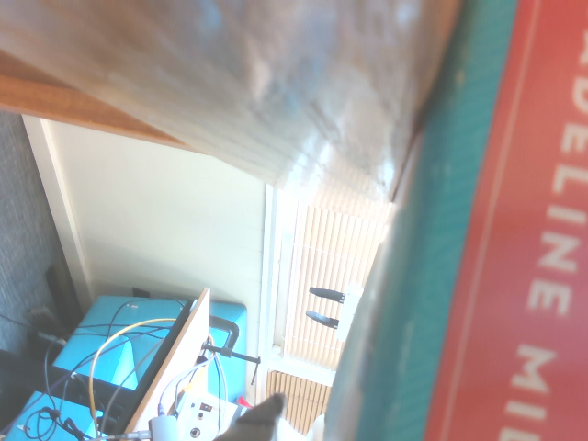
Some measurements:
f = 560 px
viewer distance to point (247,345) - 2798 mm
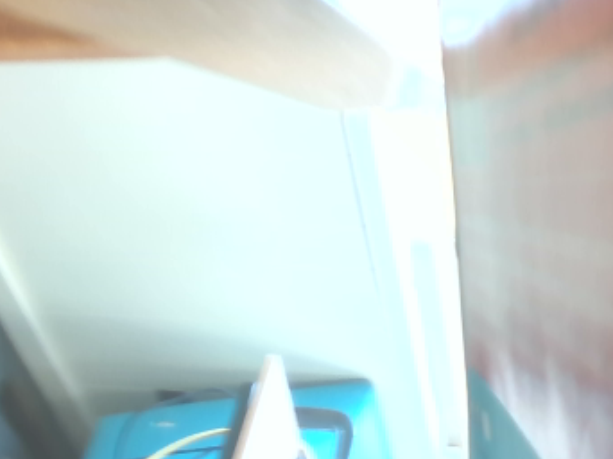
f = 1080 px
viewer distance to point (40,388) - 2754 mm
